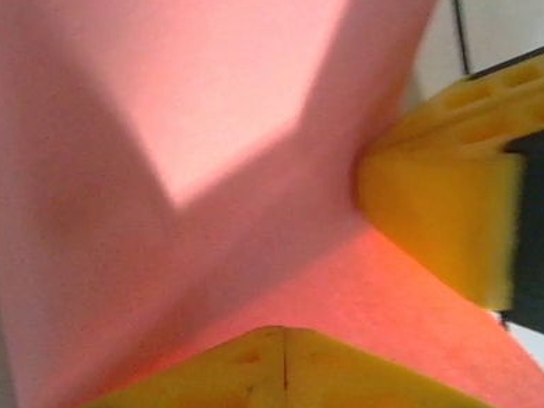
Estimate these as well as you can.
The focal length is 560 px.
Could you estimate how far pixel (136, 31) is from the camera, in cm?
9.2
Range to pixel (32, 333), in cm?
8.8
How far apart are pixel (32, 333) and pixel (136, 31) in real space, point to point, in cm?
5.2
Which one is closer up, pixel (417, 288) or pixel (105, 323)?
pixel (105, 323)
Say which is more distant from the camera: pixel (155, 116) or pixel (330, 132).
pixel (330, 132)
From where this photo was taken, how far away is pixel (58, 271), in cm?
8.9
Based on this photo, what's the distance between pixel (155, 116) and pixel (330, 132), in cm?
4.2
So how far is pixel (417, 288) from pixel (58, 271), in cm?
8.2
